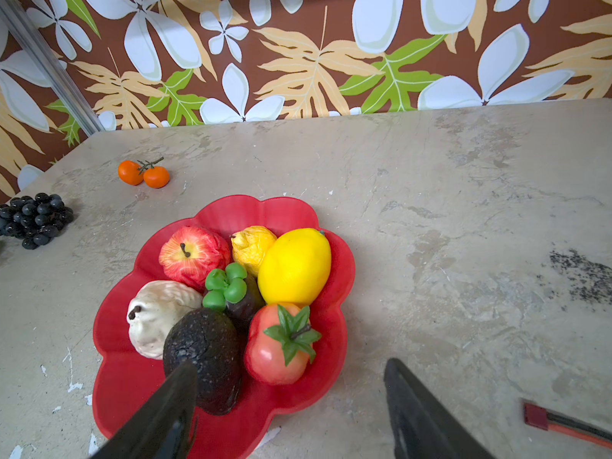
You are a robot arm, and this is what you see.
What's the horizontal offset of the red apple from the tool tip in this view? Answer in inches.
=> left 3.6 in
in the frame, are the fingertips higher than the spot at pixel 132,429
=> yes
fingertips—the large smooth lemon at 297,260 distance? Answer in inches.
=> ~5.5 in
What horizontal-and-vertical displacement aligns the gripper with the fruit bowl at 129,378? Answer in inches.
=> left 5.4 in; down 4.8 in
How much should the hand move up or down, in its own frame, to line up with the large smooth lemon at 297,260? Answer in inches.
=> down 1.6 in
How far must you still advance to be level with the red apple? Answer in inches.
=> ~6.4 in
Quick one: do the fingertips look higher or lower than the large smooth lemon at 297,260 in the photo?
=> lower
